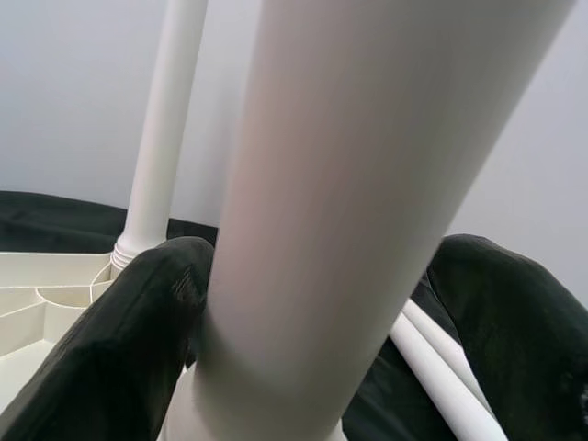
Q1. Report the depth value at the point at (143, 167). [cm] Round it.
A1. Approx. 32 cm.

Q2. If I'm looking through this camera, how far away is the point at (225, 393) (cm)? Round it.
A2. Approx. 7 cm.

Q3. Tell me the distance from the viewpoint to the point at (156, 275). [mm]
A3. Approx. 68 mm.

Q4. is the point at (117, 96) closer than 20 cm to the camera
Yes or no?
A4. No.

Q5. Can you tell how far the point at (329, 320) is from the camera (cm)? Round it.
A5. Approx. 6 cm.

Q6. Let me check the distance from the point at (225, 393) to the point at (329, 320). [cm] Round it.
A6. Approx. 3 cm.

